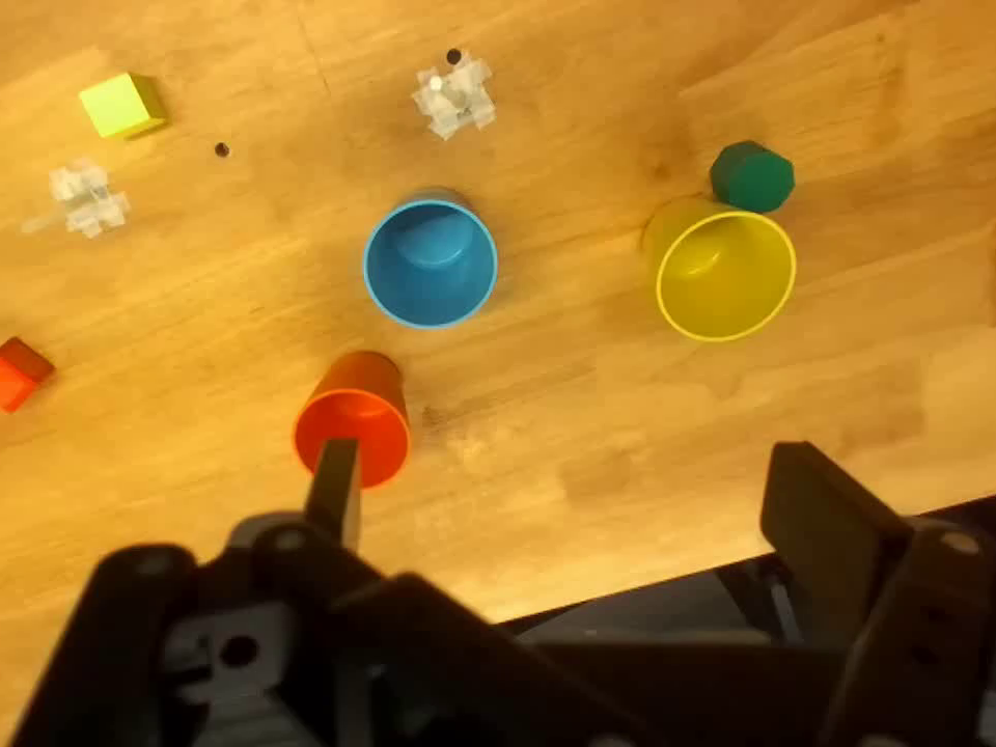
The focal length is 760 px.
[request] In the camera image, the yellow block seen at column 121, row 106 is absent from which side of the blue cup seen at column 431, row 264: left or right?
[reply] right
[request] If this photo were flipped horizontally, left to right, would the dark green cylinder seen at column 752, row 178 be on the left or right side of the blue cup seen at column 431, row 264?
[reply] left
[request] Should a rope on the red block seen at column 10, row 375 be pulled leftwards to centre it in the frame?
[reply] no
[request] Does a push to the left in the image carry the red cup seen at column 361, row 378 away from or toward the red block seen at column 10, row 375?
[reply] toward
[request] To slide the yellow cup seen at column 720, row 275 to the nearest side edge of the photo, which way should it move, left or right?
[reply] right
